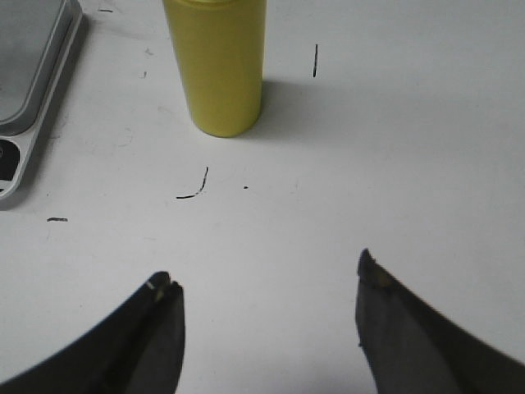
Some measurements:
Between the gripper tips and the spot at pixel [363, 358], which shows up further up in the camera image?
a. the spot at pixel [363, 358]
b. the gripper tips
b
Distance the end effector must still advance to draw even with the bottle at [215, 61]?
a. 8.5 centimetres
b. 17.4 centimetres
b
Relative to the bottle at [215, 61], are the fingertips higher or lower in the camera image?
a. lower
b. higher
a
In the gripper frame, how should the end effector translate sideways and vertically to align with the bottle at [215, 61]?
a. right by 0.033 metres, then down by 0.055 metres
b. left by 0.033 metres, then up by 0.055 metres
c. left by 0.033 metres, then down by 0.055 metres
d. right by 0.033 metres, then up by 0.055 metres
b
